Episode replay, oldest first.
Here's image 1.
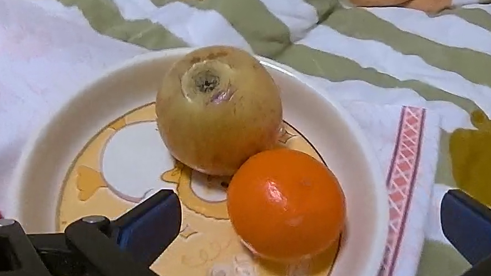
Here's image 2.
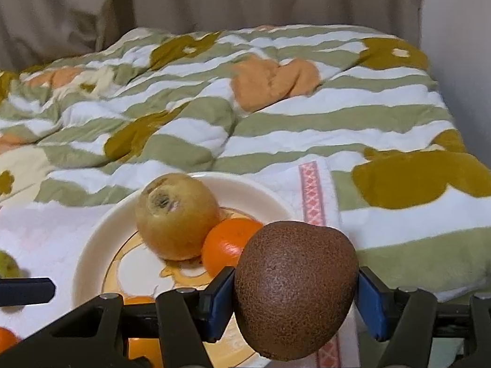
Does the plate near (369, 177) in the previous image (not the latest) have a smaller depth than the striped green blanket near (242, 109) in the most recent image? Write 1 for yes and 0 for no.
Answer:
1
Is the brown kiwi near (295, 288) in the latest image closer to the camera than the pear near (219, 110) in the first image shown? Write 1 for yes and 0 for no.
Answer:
1
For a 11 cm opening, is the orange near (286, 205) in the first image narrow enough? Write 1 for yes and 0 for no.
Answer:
1
